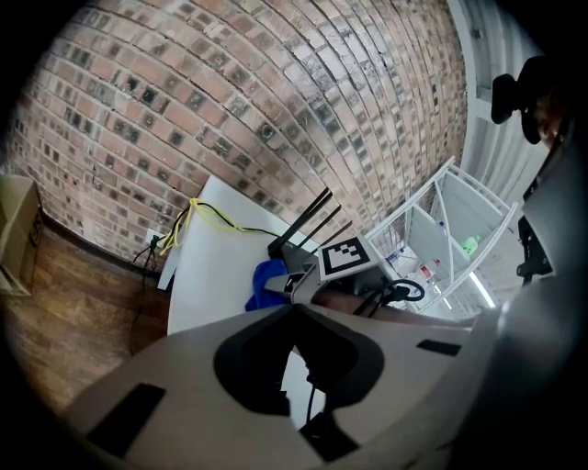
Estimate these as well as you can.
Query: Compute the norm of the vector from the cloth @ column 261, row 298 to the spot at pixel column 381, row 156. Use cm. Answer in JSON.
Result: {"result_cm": 75.5}
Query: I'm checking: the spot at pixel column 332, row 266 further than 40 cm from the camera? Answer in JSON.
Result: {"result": false}
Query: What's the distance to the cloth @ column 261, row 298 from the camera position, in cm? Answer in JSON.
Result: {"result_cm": 22.1}
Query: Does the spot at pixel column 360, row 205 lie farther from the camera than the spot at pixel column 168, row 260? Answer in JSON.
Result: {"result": true}
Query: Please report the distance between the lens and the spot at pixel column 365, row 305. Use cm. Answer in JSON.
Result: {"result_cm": 12.6}
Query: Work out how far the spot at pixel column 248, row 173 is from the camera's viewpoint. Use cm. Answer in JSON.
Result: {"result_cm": 44.6}
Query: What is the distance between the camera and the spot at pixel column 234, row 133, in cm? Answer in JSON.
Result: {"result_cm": 34.5}
